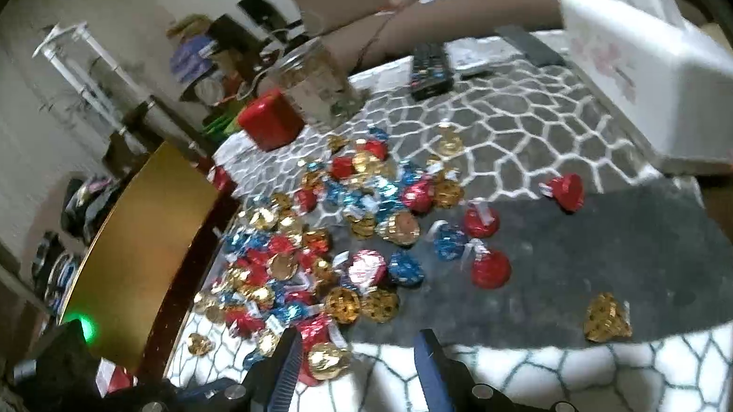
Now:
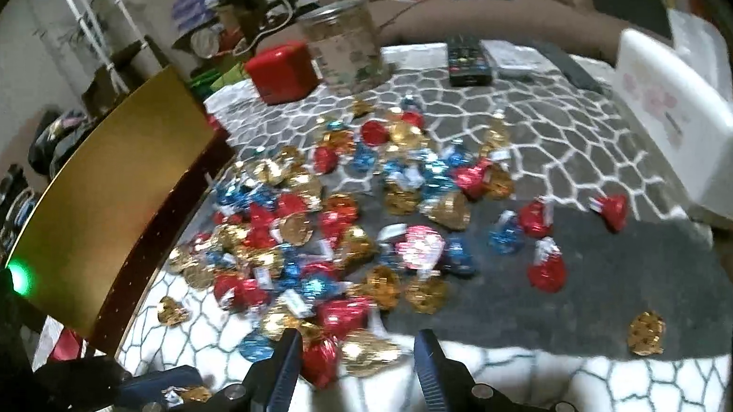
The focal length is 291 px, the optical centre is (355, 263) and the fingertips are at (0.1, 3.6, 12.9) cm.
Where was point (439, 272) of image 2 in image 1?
[378, 287]
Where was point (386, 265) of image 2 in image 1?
[344, 287]
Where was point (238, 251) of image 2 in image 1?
[242, 290]
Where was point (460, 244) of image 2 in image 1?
[397, 260]
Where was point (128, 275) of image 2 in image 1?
[163, 320]
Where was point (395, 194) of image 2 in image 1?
[354, 223]
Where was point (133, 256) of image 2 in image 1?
[165, 304]
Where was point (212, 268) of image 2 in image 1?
[223, 306]
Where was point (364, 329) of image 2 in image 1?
[328, 341]
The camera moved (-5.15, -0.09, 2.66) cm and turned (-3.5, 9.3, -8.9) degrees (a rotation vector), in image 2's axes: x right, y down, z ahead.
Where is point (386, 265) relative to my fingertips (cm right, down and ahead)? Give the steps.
In image 1: (344, 287)
Lens distortion: small
With the camera's turn undone = (344, 287) rotated by (3.5, -9.3, 8.9) degrees = (294, 264)
Parallax in x = 294 - 386 = -92 px
Pixels from centre = 294 - 355 = -61 px
Depth = (focal length · move right - pixels from centre · move ahead) / parallax = (291 · (-5.15) - (-61) · 2.66) / (-92) = (-1498.65 - (-162.26)) / (-92) = -1336.39 / (-92) = 14.5 cm
Right of the camera = (x - centre x) · depth / focal length = (386 - 355) · 14.5 / 291 = 1.5 cm
Down from the camera = (y - centre y) · depth / focal length = (265 - 263) · 14.5 / 291 = 0.1 cm
Offset = (right, down, depth) - fingertips = (1.5, 0.1, 14.5) - (0.1, 3.6, 12.9) = (1.4, -3.5, 1.6) cm
Would closing now pinch that exact spot? no
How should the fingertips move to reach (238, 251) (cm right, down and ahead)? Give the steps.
In image 1: (242, 290)
Lens distortion: small
With the camera's turn undone = (242, 290) rotated by (3.5, -9.3, 8.9) degrees = (182, 251)
Parallax in x = 182 - 238 = -56 px
Pixels from centre = 182 - 355 = -173 px
Depth = (focal length · move right - pixels from centre · move ahead) / parallax = (291 · (-5.15) - (-173) · 2.66) / (-56) = (-1498.65 - (-460.18)) / (-56) = -1038.47 / (-56) = 18.5 cm
Right of the camera ≈ -7.9 cm
Down from the camera ≈ -0.8 cm
Offset = (right, down, depth) - fingertips = (-7.9, -0.8, 18.5) - (0.1, 3.6, 12.9) = (-8.0, -4.4, 5.6) cm
Would closing now pinch that exact spot? no
